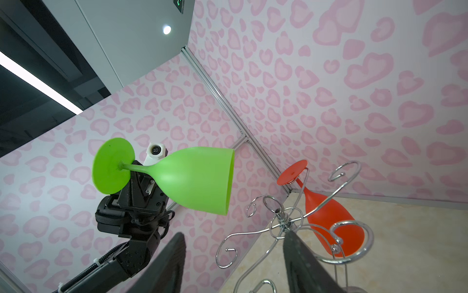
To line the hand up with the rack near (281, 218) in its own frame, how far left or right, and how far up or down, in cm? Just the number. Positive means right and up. 7.5, -11.0
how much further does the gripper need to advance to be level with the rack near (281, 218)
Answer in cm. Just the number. 11.1
